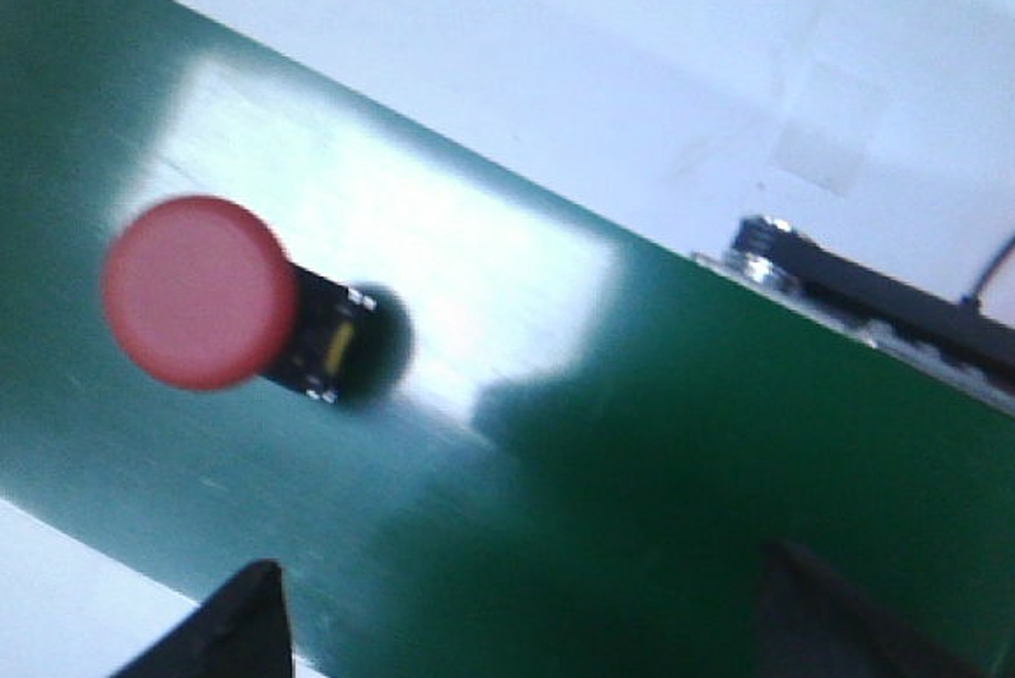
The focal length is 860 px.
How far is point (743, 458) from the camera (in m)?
0.234
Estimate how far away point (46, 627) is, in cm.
31.1
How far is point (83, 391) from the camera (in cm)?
24.1
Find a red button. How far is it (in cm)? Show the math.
Position in the image: (197, 279)
Edges: (146, 214), (252, 373)
Apparent size = √((252 − 146)² + (373 − 214)²) = 191 px
Actual size ≈ 3.5 cm
Depth = focal length × actual size / apparent size = 860 × 3.5 / 191 = 15.8 cm
